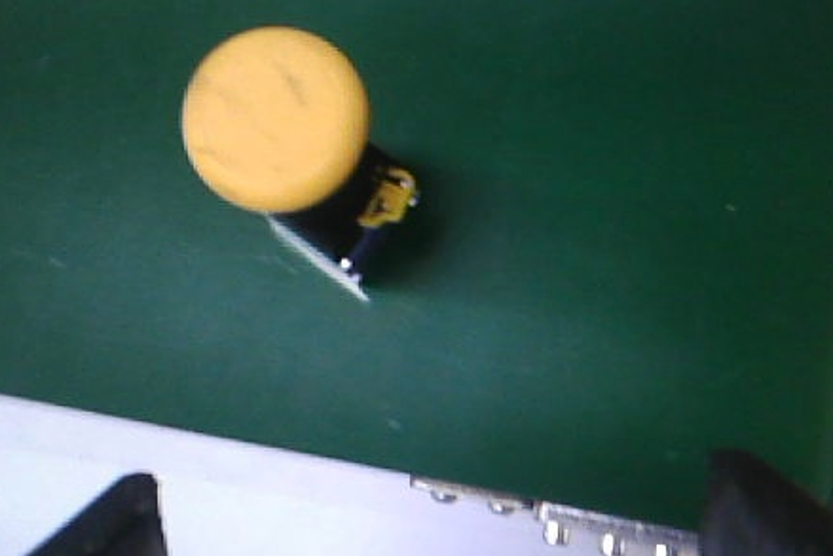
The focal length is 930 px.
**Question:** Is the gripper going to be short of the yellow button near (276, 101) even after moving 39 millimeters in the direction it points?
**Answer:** Yes.

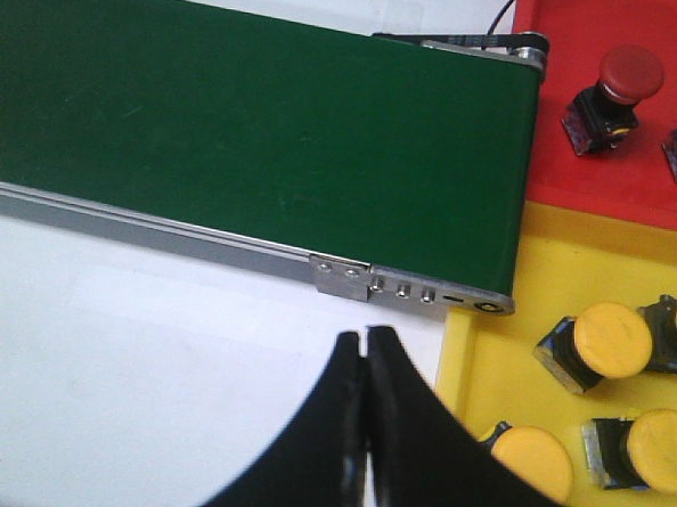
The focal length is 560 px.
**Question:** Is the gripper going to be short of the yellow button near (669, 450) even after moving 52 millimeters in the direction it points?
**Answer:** Yes.

